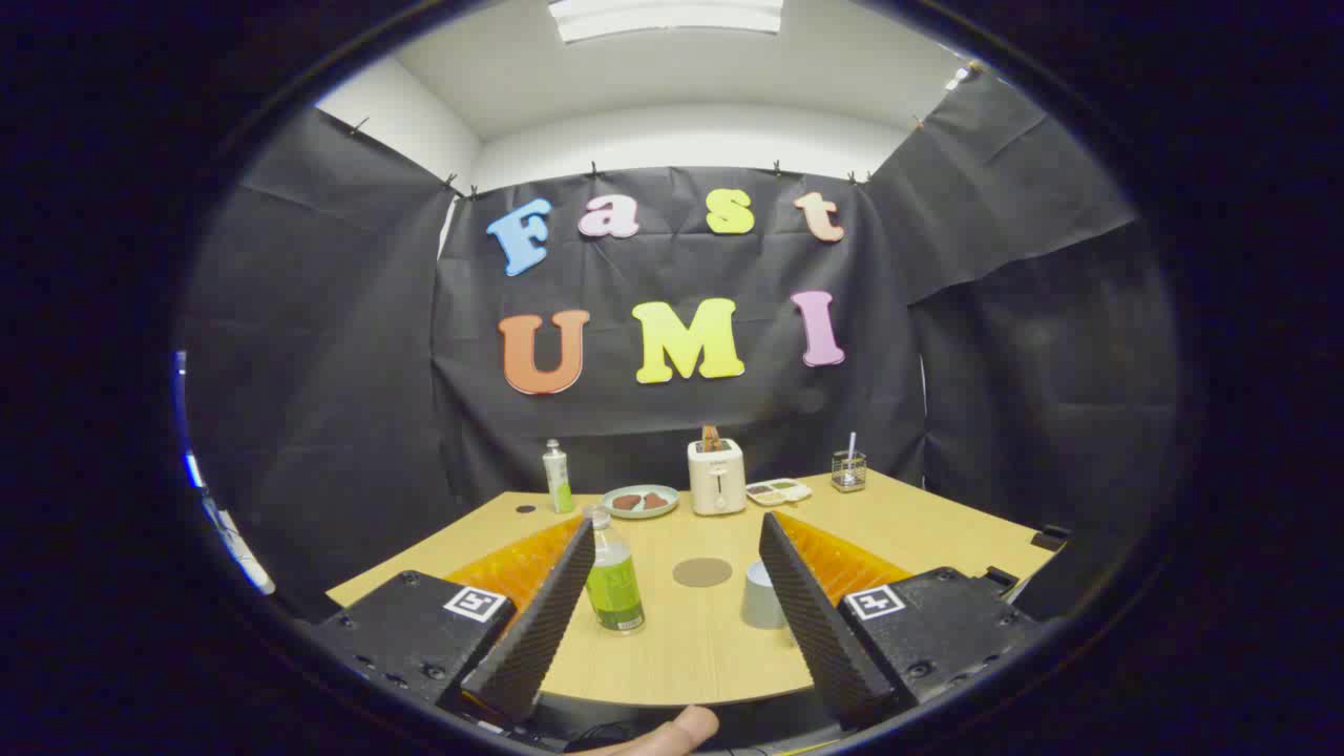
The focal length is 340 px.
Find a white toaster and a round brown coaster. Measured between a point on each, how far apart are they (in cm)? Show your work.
White toaster: at (716, 476), depth: about 72.8 cm
Round brown coaster: at (701, 572), depth: about 46.2 cm
Gap in the image plane: about 12.1 cm
Depth gap = 72.8 - 46.2 = 26.6 cm
Total distance = sqrt(gap in the image plane^2 + depth gap^2) = sqrt(12.1^2 + 26.6^2) = 29.2 cm
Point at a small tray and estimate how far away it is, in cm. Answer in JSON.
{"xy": [778, 490], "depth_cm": 80.6}
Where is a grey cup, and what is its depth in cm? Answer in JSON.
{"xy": [765, 596], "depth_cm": 29.1}
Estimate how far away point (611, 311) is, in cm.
107.8
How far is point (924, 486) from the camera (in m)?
1.02
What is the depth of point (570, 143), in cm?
114.0
